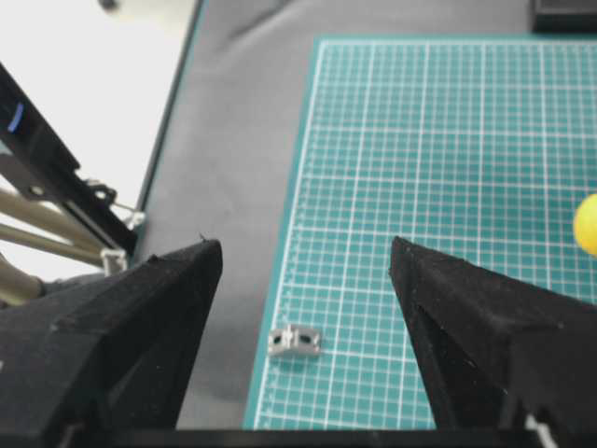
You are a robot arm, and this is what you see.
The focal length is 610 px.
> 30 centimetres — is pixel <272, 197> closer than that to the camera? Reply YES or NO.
NO
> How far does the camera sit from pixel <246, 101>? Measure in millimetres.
538 millimetres
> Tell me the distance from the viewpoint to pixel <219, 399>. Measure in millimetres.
426 millimetres
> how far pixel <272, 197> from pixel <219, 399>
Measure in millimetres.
164 millimetres
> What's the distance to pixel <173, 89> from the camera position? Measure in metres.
0.553 metres
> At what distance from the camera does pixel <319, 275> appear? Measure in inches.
17.9 inches
